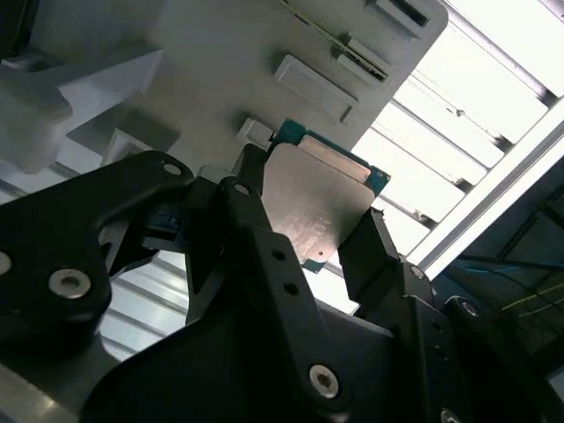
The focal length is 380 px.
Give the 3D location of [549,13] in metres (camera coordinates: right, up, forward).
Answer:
(0.168, 0.125, 0.238)

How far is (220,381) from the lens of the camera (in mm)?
63

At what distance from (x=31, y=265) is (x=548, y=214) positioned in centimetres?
143.8

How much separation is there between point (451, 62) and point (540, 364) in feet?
4.70

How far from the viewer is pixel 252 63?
24.9 cm

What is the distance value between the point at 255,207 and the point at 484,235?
134.4cm

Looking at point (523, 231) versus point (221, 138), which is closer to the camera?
point (221, 138)

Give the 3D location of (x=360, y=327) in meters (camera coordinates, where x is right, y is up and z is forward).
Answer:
(0.018, -0.027, 0.088)

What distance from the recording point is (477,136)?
0.908ft

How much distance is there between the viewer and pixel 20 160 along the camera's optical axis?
5.33 inches

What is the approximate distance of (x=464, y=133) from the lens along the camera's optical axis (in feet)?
0.90

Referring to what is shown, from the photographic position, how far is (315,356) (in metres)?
0.06

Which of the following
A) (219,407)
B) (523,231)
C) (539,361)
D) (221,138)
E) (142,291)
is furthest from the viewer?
(539,361)

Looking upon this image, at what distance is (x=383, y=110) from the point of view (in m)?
0.27

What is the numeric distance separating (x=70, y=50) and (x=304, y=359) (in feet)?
0.87

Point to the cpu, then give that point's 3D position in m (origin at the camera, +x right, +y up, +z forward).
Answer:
(320, 208), at (0.014, 0.001, 0.142)

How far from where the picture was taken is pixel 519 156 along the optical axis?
0.922 feet
